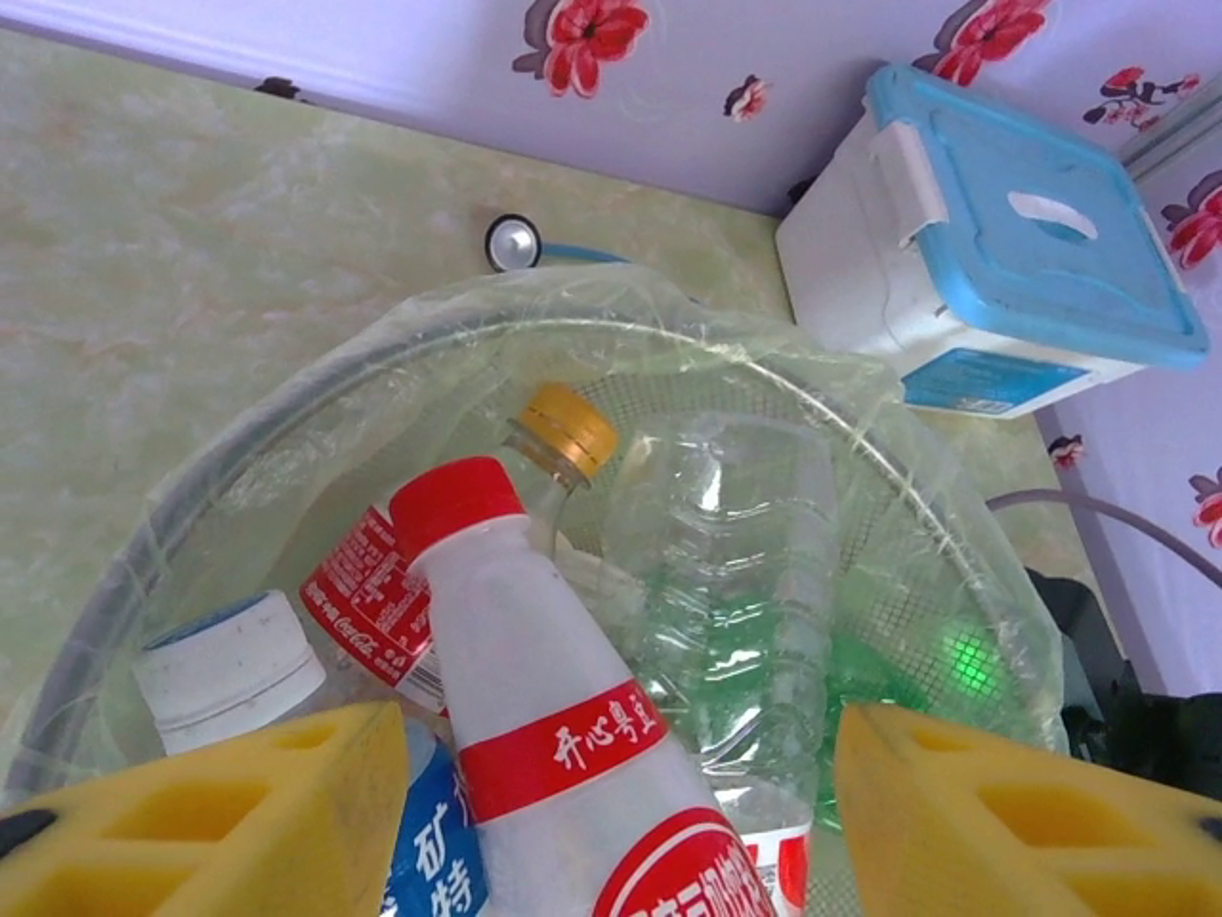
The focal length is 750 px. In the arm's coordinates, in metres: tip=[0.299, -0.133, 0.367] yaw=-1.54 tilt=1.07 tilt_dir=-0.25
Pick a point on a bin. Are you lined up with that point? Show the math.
Bin: pixel (191, 497)
Spot straight below the gripper: (463, 751)
Error right in the image ~ -0.061 m
Error up in the image ~ 0.043 m
Image right, in the arm's axes = (cos(yaw), sin(yaw)) = (cos(-1.54), sin(-1.54)) = (0.031, -1.000)
Image up, in the arm's axes = (-sin(yaw), cos(yaw)) = (1.000, 0.031)
Move = error right * image right + error up * image up = -0.061 * (0.031, -1.000) + 0.043 * (1.000, 0.031) = (0.041, 0.062) m
Target = tip + move = (0.299, -0.133) + (0.041, 0.062) = (0.340, -0.071) m
Distance to move = sqrt(0.041**2 + 0.062**2) = 0.074 m
Lined up (within 0.02 m)? 0.074 >= 0.02, so no
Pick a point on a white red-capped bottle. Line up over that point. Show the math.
White red-capped bottle: pixel (514, 648)
Spot straight below the gripper: (463, 751)
Error right in the image ~ 0.008 m
Error up in the image ~ 0.021 m
Image right, in the arm's axes = (cos(yaw), sin(yaw)) = (cos(-1.54), sin(-1.54)) = (0.031, -1.000)
Image up, in the arm's axes = (-sin(yaw), cos(yaw)) = (1.000, 0.031)
Move = error right * image right + error up * image up = 0.008 * (0.031, -1.000) + 0.021 * (1.000, 0.031) = (0.021, -0.007) m
Target = tip + move = (0.299, -0.133) + (0.021, -0.007) = (0.320, -0.140) m
Distance to move = sqrt(0.021**2 + (-0.007)**2) = 0.022 m
Lined up already (within 0.02 m)? 0.022 >= 0.02, so no
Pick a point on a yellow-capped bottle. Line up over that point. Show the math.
Yellow-capped bottle: pixel (568, 430)
Spot straight below the gripper: (463, 751)
Error right in the image ~ 0.028 m
Error up in the image ~ 0.094 m
Image right, in the arm's axes = (cos(yaw), sin(yaw)) = (cos(-1.54), sin(-1.54)) = (0.031, -1.000)
Image up, in the arm's axes = (-sin(yaw), cos(yaw)) = (1.000, 0.031)
Move = error right * image right + error up * image up = 0.028 * (0.031, -1.000) + 0.094 * (1.000, 0.031) = (0.095, -0.025) m
Target = tip + move = (0.299, -0.133) + (0.095, -0.025) = (0.394, -0.158) m
Distance to move = sqrt(0.095**2 + (-0.025)**2) = 0.098 m
Lined up already (within 0.02 m)? 0.098 >= 0.02, so no
